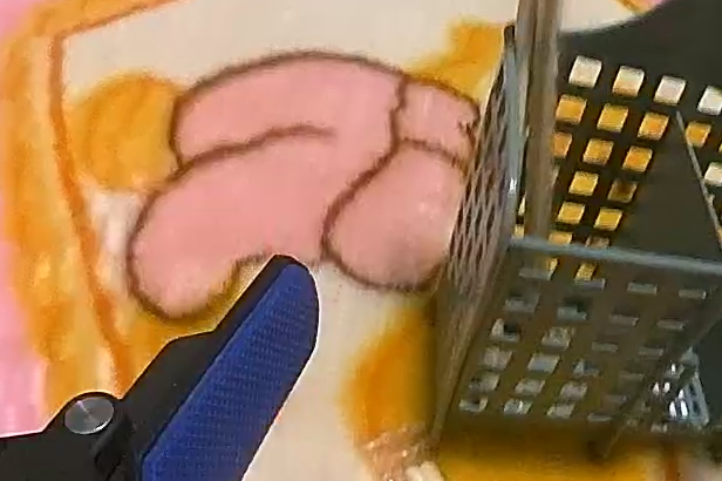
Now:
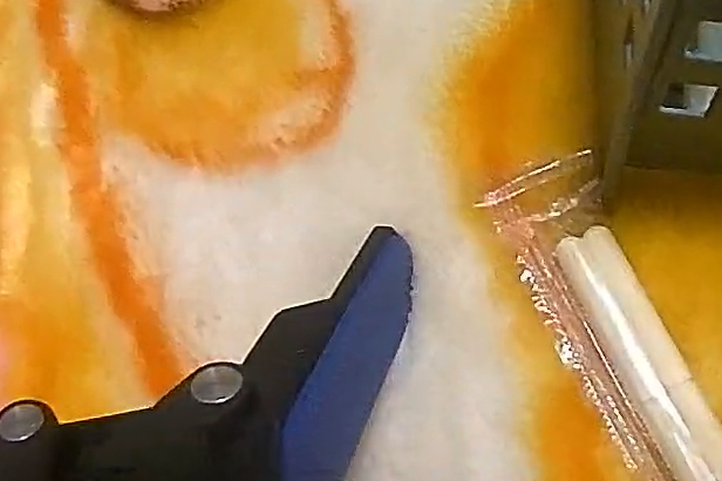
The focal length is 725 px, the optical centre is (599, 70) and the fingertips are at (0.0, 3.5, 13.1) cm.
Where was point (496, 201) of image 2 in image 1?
[373, 446]
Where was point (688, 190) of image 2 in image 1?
[481, 442]
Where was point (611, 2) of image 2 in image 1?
[440, 338]
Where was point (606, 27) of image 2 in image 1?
[438, 349]
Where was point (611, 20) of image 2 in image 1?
[440, 349]
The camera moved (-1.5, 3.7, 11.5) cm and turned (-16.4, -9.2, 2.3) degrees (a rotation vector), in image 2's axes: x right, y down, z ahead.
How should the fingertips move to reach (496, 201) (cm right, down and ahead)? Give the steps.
Match in image 1: (373, 446)
Lens distortion: too large to triangulate
Estimated depth: about 12.6 cm
Right of the camera = (x - centre x) * depth / focal length = (496 - 599) * 12.6 / 725 = -1.8 cm
Down from the camera = (y - centre y) * depth / focal length = (201 - 70) * 12.6 / 725 = 2.3 cm
Offset = (right, down, depth) - fingertips = (-1.8, 2.3, 12.6) - (0.0, 3.5, 13.1) = (-1.8, -1.2, -0.5) cm
Between the fingers? maybe
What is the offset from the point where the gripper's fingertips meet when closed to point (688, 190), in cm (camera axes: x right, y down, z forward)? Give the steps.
Match in image 1: (481, 442)
Lens distortion: too large to triangulate
Estimated depth: about 13.6 cm
Right of the camera = (x - centre x) * depth / focal length = (688 - 599) * 13.6 / 725 = 1.7 cm
Down from the camera = (y - centre y) * depth / focal length = (190 - 70) * 13.6 / 725 = 2.3 cm
Offset = (right, down, depth) - fingertips = (1.7, 2.3, 13.6) - (0.0, 3.5, 13.1) = (1.7, -1.2, 0.5) cm
Between the fingers? maybe
